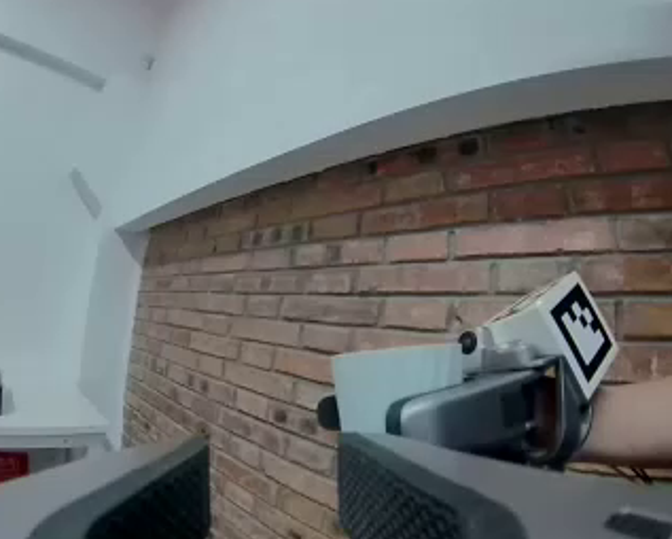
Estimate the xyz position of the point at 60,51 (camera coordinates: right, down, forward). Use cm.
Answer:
(-116.3, -101.0, 94.9)

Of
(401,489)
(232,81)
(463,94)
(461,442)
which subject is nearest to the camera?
(401,489)

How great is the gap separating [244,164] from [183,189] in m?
0.263

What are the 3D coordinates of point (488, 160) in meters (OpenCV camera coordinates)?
(0.260, -0.183, 0.520)

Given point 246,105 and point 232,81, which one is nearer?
point 246,105

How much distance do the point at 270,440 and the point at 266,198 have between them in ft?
1.947

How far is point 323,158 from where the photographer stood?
627 mm

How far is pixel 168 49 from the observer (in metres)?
1.253

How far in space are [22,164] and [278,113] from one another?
45.50 inches

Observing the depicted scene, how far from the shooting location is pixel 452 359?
0.175 m

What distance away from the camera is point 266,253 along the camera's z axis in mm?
770

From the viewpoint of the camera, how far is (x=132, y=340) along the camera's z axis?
111.3 centimetres

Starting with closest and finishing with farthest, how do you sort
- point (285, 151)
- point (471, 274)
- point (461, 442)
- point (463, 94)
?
1. point (461, 442)
2. point (463, 94)
3. point (471, 274)
4. point (285, 151)

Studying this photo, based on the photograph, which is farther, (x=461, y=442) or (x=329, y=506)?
(x=329, y=506)

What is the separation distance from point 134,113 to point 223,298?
1120 mm

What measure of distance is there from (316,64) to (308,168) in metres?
0.219

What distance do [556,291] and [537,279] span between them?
0.285 meters

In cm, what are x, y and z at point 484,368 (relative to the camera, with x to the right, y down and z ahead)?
(10.9, 6.9, 22.1)

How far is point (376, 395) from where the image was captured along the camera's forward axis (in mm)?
171

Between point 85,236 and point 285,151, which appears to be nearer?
point 285,151

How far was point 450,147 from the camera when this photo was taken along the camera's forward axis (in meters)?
0.562

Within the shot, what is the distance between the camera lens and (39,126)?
3.080 ft

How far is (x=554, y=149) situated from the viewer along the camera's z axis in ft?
1.520
